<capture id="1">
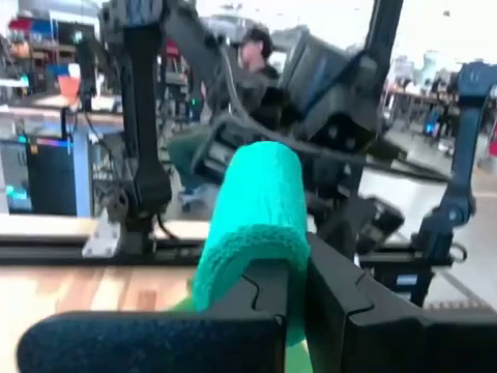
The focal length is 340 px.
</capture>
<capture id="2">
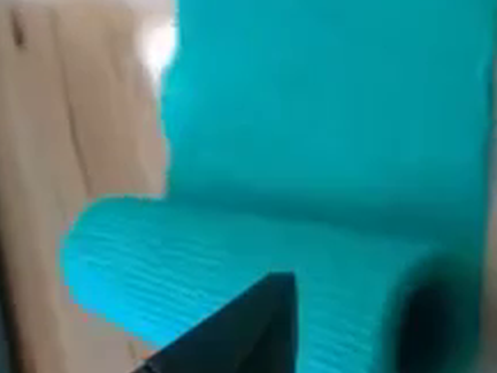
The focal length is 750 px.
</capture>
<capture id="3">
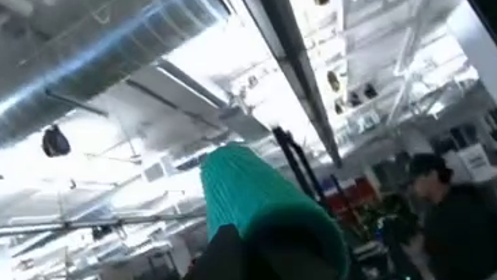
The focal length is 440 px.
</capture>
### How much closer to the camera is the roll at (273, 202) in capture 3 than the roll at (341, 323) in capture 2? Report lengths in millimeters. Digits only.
21

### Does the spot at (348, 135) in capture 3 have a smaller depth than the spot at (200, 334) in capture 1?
No

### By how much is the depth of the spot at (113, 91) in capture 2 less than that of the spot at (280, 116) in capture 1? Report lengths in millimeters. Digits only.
98

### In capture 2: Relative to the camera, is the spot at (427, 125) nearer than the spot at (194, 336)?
No

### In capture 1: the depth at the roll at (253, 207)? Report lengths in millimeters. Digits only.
95

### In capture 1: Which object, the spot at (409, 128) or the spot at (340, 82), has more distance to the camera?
spot at (409, 128)

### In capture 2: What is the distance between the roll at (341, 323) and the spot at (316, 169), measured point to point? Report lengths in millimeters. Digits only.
49

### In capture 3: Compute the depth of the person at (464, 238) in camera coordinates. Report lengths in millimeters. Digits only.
2231

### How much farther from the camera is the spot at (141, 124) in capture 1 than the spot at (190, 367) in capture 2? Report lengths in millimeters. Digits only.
441

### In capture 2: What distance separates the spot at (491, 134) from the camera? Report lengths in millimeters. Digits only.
129

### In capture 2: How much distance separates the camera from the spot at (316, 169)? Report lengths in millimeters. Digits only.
164

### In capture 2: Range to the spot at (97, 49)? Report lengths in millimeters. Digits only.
243

